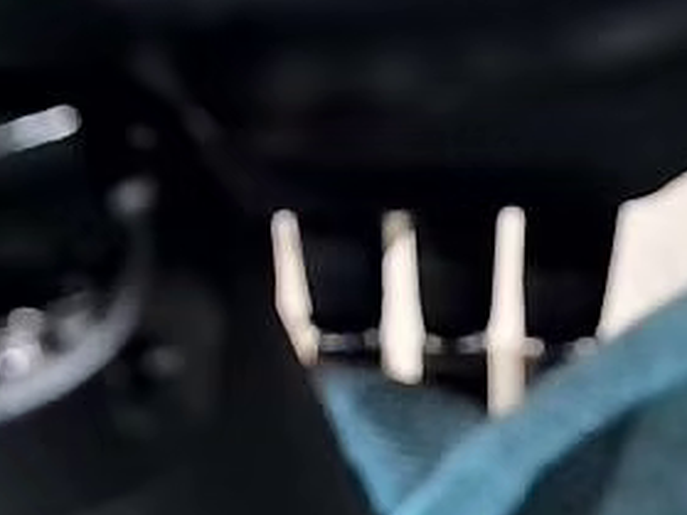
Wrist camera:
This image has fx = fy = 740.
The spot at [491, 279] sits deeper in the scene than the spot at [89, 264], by 2.8 in.
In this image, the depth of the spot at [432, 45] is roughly 2.2 in.
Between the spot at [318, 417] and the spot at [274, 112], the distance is 1.5 in.
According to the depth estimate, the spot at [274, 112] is 2.5 in from the camera.
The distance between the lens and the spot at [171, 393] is 2.7 in.
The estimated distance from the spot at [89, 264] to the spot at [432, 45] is 1.6 in.
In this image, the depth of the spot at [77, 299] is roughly 3.0 in.
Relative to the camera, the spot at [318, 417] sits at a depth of 3.3 in.
